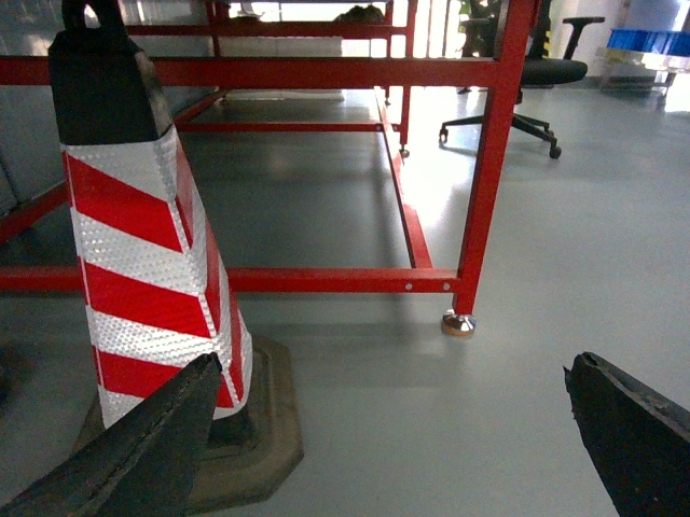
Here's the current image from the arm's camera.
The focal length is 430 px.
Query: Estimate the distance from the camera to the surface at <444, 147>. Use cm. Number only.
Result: 237.3
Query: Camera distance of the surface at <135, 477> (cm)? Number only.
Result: 7.3
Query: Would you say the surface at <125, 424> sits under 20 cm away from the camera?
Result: yes
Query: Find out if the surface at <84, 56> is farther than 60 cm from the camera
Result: no
